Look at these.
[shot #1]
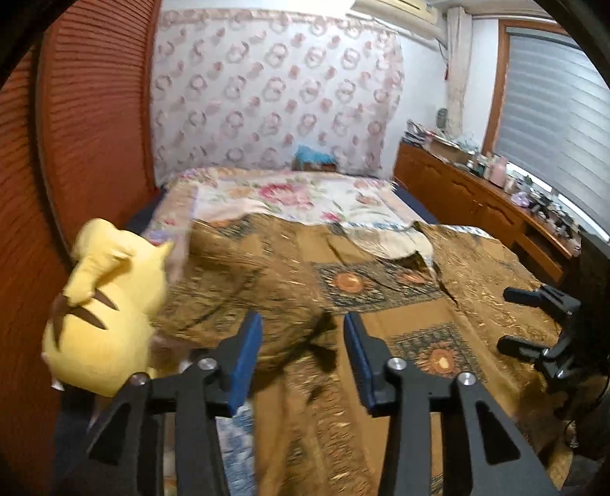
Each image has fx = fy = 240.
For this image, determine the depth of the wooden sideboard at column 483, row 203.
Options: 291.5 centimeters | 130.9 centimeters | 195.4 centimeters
130.9 centimeters
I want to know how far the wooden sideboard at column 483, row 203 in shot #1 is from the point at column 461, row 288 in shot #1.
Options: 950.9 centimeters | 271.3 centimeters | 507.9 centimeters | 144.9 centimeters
144.9 centimeters
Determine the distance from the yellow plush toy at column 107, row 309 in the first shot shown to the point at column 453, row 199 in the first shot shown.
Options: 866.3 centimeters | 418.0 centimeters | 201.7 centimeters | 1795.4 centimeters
201.7 centimeters
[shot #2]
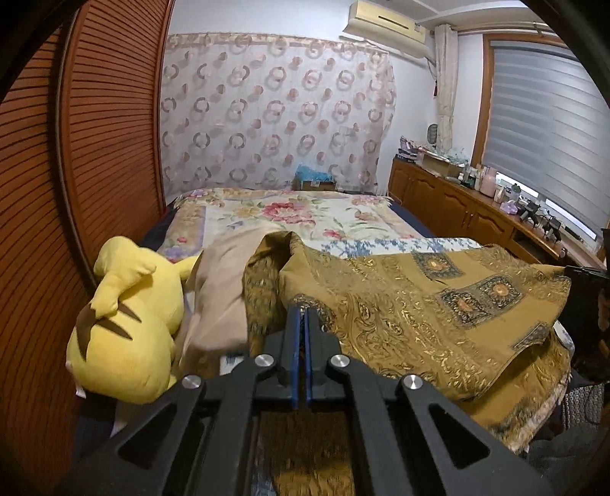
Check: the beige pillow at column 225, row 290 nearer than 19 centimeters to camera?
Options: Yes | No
No
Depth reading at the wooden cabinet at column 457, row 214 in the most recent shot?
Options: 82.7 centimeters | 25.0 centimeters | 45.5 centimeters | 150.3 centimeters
150.3 centimeters
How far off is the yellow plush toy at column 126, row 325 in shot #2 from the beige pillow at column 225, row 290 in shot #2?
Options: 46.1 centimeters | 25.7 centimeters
25.7 centimeters
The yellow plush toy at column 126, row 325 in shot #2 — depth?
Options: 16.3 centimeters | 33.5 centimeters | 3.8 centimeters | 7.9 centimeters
33.5 centimeters
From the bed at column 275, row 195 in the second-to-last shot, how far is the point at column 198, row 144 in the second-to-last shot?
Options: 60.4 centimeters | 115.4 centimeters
115.4 centimeters
